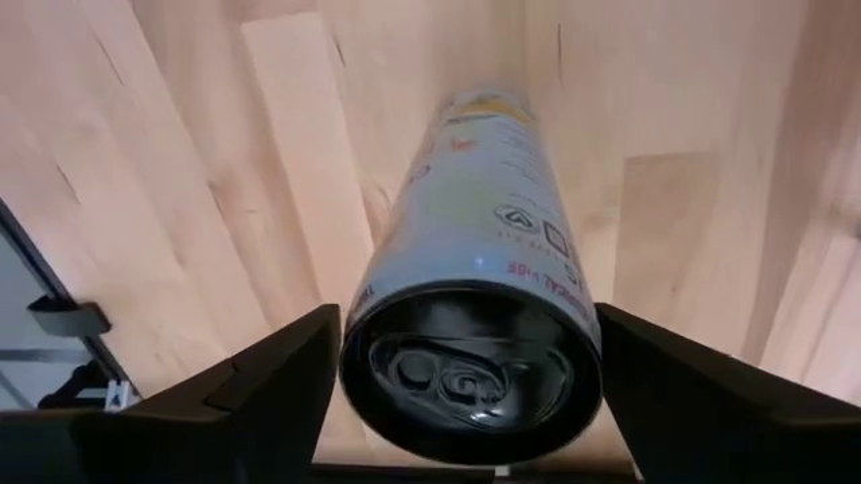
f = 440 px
How far apart are the jaw tips and the can at (x=470, y=351)? Tell me briefly. The Euclidean distance from the gripper fingertips to the can at (x=470, y=351) is 0.019 m.
